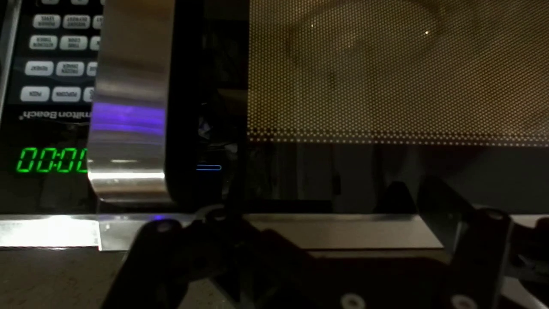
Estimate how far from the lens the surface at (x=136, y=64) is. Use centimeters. Its depth is about 12.3 cm.
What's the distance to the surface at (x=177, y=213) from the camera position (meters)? It's about 0.159 m away.
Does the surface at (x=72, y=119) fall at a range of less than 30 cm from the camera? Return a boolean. True
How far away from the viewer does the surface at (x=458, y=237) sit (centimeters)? Roughly 12.5 cm from the viewpoint.
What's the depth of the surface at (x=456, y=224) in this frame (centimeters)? Roughly 12.8 cm.
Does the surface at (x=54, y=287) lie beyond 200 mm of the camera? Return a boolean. True
